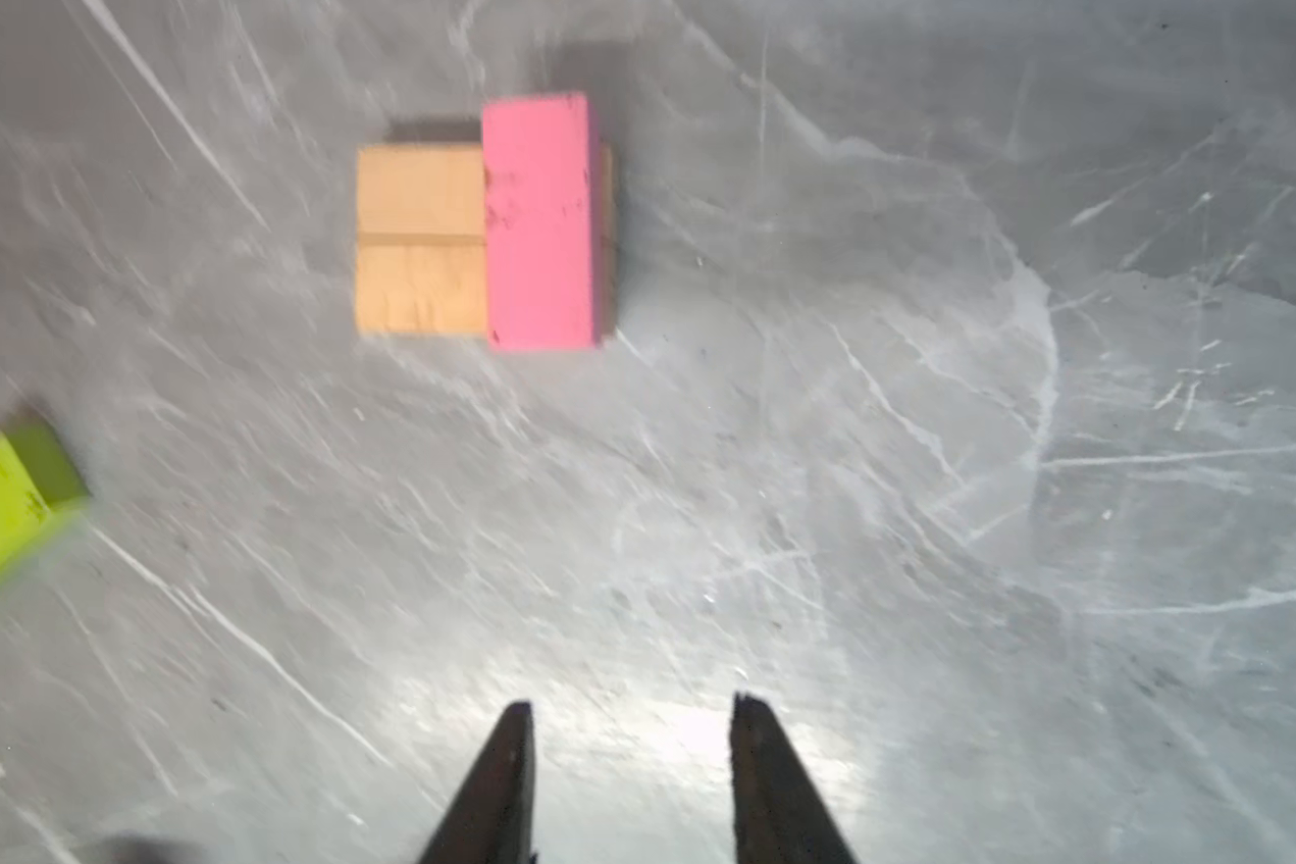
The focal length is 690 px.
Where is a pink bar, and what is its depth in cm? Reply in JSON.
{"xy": [539, 144], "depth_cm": 17.6}
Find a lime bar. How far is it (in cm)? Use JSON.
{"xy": [9, 493], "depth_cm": 21.8}
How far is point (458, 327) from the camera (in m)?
0.20
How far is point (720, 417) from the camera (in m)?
0.20
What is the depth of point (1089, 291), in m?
0.18
